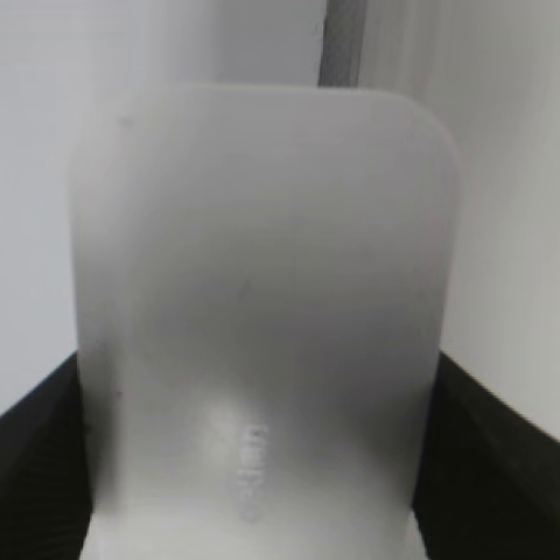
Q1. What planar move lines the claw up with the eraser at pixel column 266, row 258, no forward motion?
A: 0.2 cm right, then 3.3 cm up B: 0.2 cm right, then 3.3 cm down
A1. A: 0.2 cm right, then 3.3 cm up

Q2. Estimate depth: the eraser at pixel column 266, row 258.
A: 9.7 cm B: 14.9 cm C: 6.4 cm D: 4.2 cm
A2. A: 9.7 cm

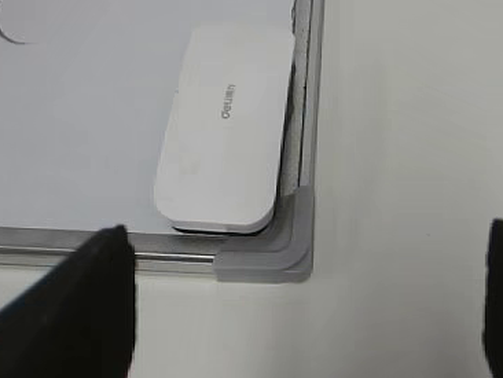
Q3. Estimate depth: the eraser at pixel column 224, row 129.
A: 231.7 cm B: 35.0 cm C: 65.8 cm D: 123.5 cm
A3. B: 35.0 cm

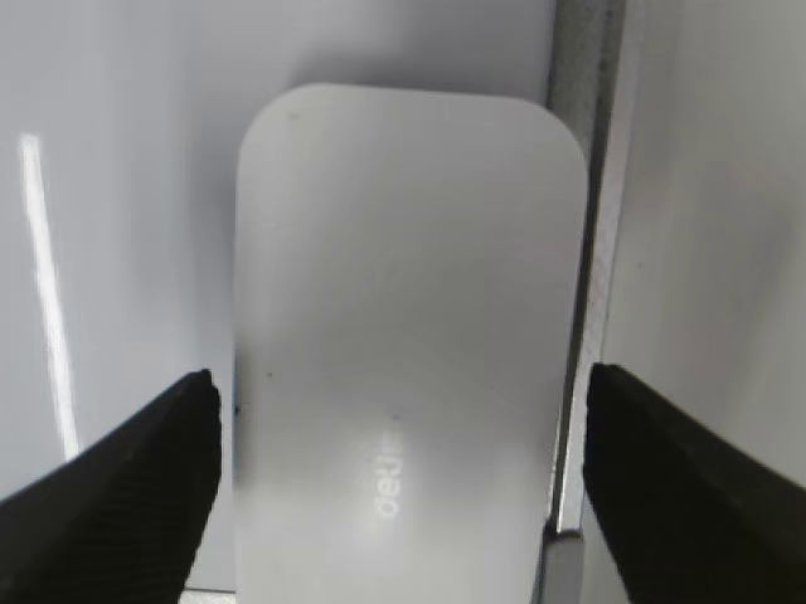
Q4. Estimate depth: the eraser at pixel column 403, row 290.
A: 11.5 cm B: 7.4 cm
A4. A: 11.5 cm

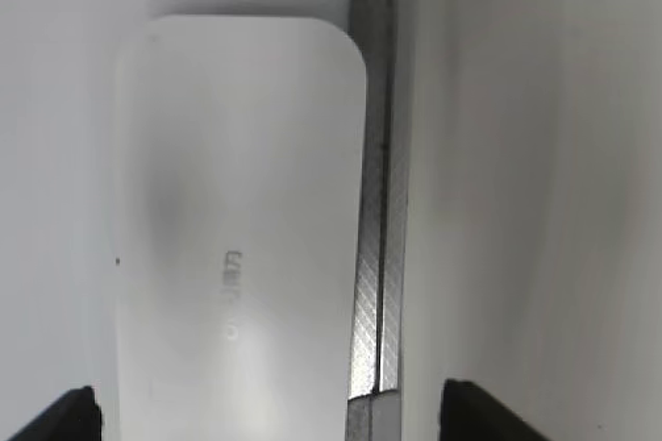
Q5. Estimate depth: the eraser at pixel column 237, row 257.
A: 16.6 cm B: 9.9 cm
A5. A: 16.6 cm

